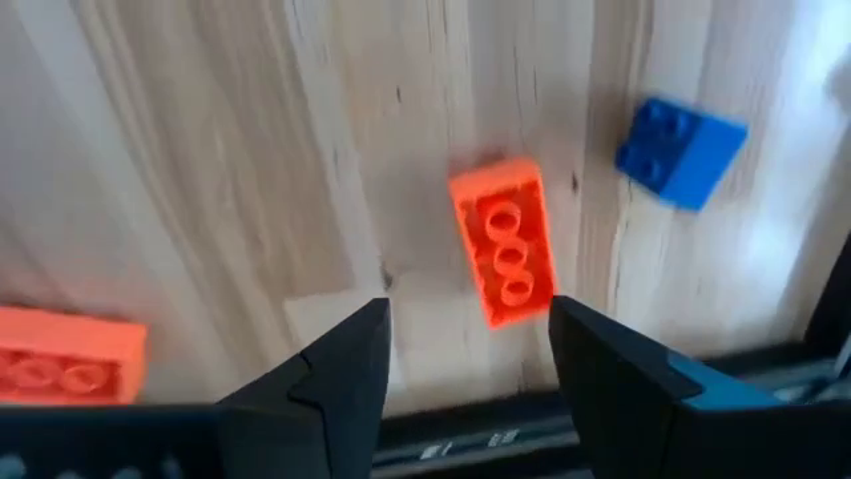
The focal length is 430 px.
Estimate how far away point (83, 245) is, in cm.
16.3
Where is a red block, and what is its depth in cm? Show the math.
Pixel: (507, 253)
Opposite edges: (490, 165), (532, 315)
Size in pixels = √((532 - 490)² + (315 - 165)²) = 156 px
Physical size ≈ 6.6 cm
Distance = focal length × physical size / size in pixels = 430 × 6.6 / 156 = 18.2 cm
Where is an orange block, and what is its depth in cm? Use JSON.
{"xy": [67, 358], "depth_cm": 16.6}
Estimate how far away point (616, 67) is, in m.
0.16
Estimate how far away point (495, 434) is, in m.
0.23
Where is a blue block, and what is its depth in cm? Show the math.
Pixel: (681, 151)
Opposite edges: (630, 130), (724, 171)
Size in pixels = √((724 - 630)² + (171 - 130)²) = 103 px
Physical size ≈ 3.6 cm
Distance = focal length × physical size / size in pixels = 430 × 3.6 / 103 = 15.0 cm
